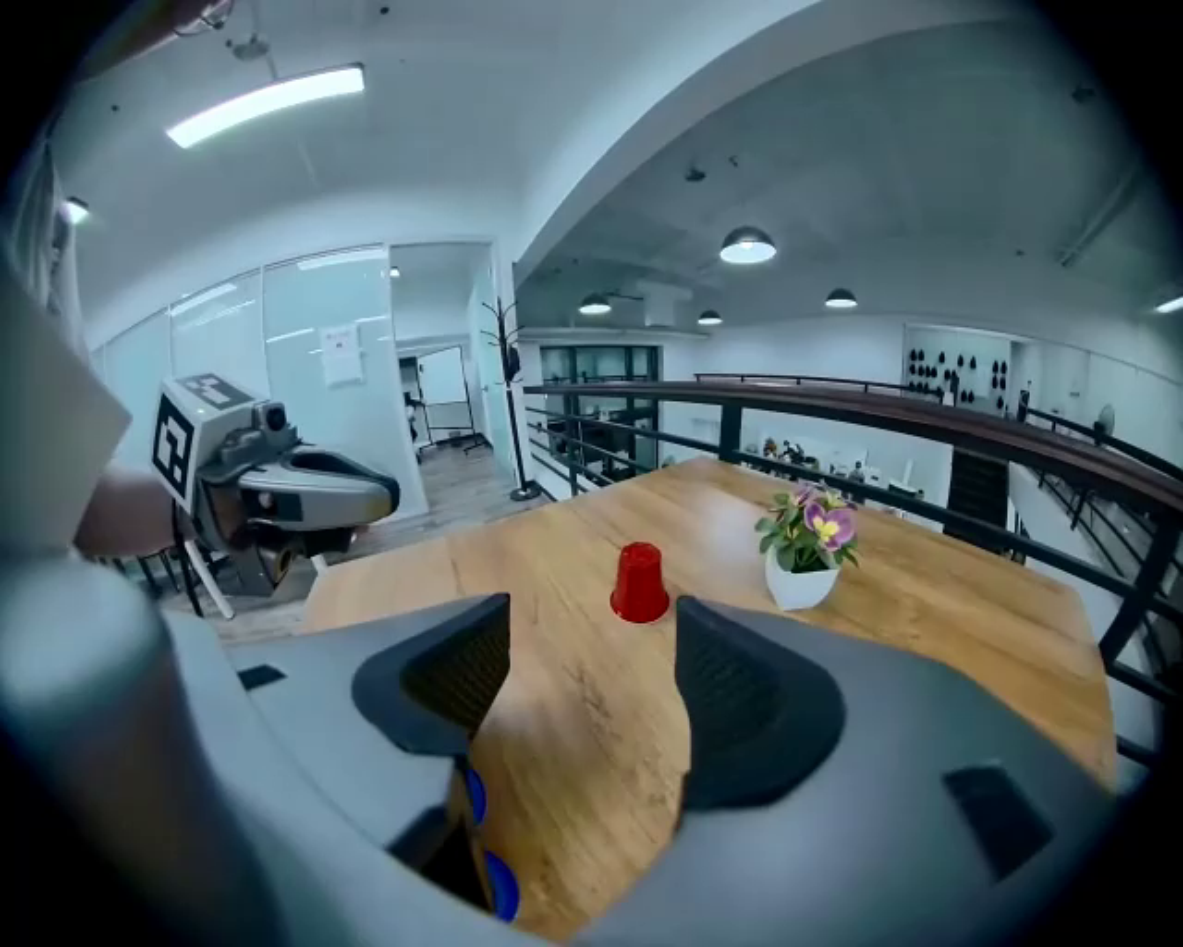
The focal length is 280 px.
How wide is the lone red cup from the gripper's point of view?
5.4 cm
